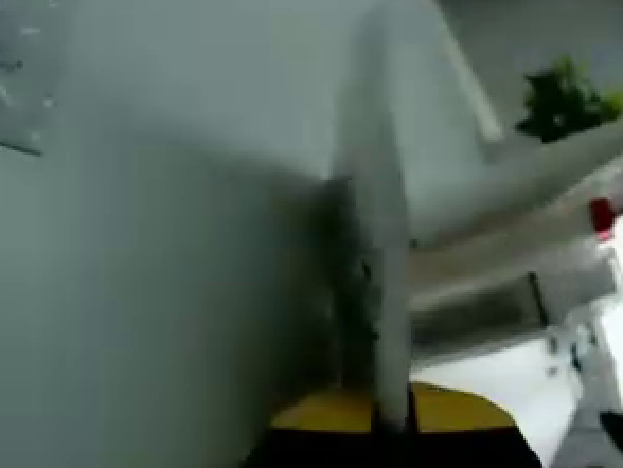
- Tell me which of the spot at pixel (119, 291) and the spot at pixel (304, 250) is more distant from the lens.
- the spot at pixel (304, 250)
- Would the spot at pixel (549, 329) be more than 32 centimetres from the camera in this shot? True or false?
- false
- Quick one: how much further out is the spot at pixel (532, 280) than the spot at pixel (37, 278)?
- 8.9 centimetres
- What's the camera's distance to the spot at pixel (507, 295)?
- 18.3 centimetres
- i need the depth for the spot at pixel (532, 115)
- 81.9 centimetres
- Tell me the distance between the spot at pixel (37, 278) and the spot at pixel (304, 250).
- 11.5 centimetres
